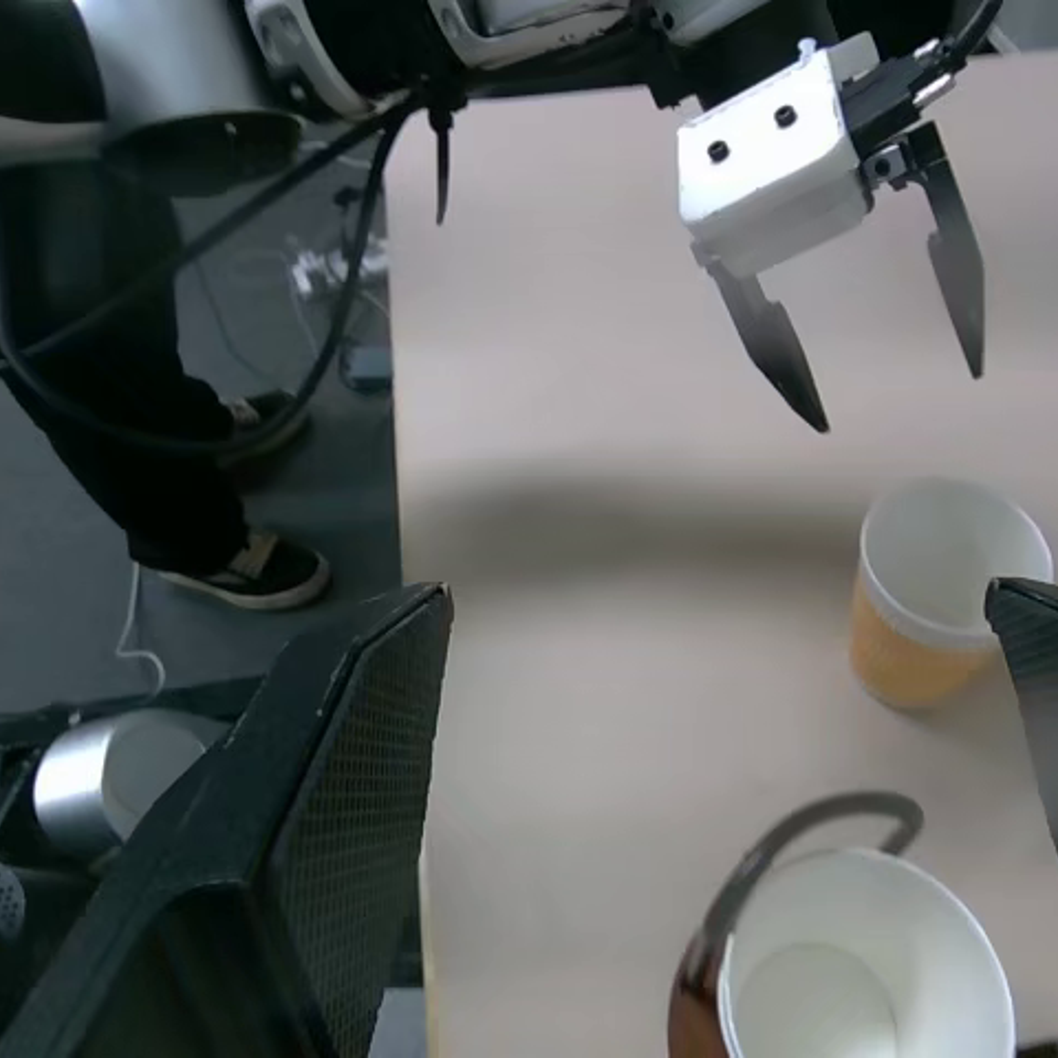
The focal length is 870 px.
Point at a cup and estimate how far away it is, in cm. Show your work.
Position in the image: (937, 538)
Endpoints: (857, 677), (998, 496)
Size in pixels = √((998 - 857)² + (677 - 496)²) = 229 px
Actual size ≈ 9.5 cm
Distance = focal length · actual size / size in pixels = 870 · 9.5 / 229 = 36.1 cm
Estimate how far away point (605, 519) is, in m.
0.423
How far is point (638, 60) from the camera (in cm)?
26.5
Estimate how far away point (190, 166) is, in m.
0.276
